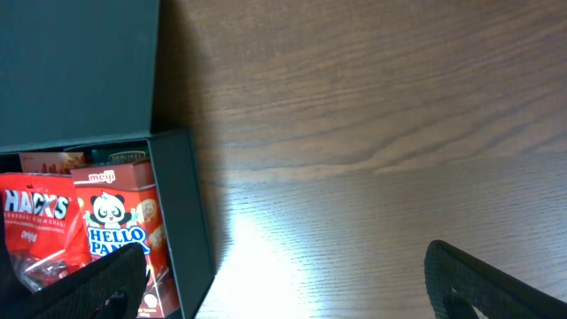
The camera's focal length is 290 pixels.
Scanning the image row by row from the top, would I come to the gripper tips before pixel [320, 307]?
yes
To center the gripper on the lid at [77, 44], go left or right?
left
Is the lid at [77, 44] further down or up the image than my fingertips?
up
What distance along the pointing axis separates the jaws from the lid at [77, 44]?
20.7 centimeters
